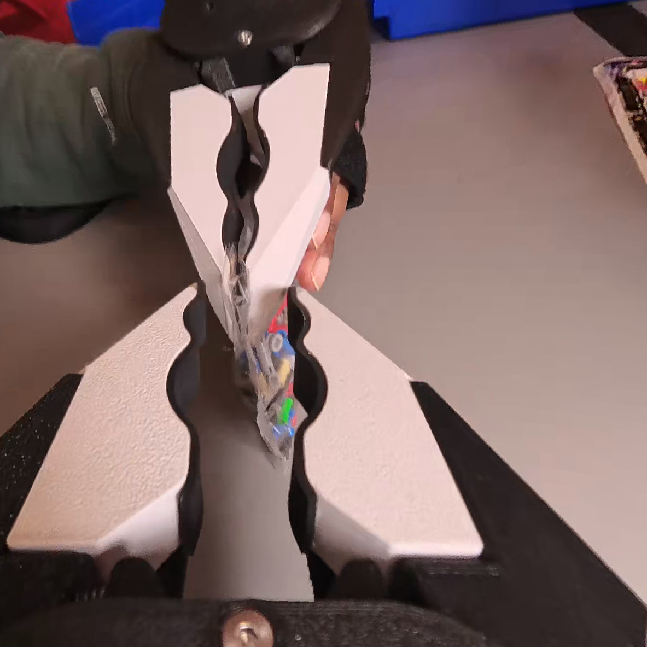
What's the distance from my viewpoint to pixel [495, 509]?
[A] 7.3 centimeters
[B] 3.7 centimeters
[C] 14.6 centimeters
[D] 29.0 centimeters
A
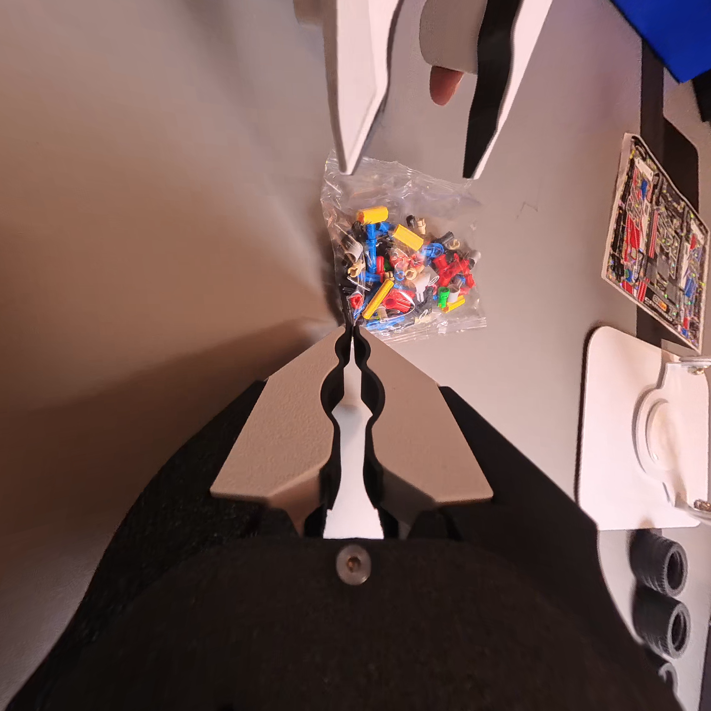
What's the distance from my viewpoint to pixel [412, 568]?
[A] 2.6 centimeters
[B] 4.9 centimeters
B
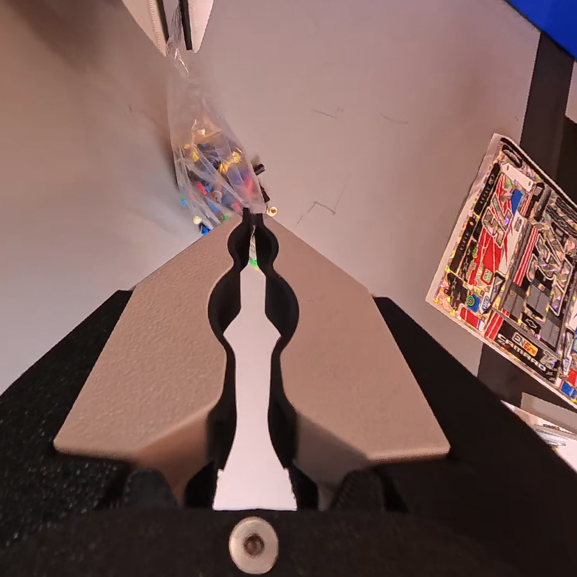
What's the distance from my viewpoint to pixel [224, 42]?
[A] 17.7 centimeters
[B] 25.1 centimeters
B
